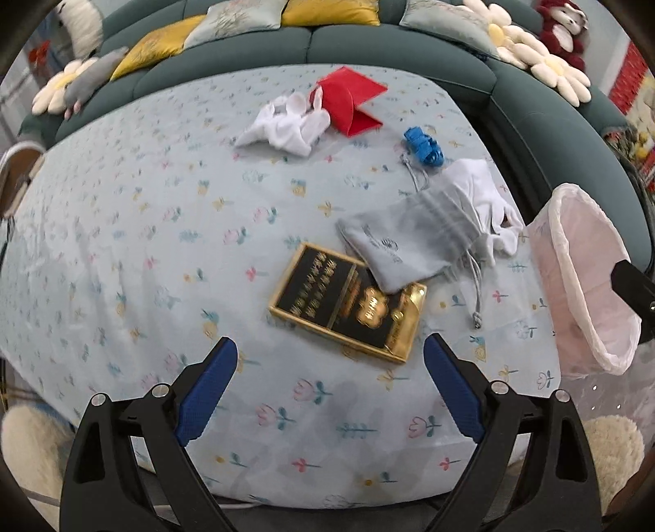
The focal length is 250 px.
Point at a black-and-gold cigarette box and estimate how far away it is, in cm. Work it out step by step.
Position in the image: (328, 292)
Edges: (283, 276), (416, 327)
Span in the image = √((416 - 283)² + (327 - 276)²) = 142 px
Physical span ≈ 9.3 cm
Depth = focal length × physical span / span in the image = 250 × 9.3 / 142 = 16.4 cm
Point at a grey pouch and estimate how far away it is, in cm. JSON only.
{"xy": [408, 241], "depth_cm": 19.1}
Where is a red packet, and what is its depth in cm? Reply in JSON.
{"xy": [346, 89], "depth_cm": 22.7}
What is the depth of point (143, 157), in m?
0.247
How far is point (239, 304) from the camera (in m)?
0.167
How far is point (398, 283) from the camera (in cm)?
15.7
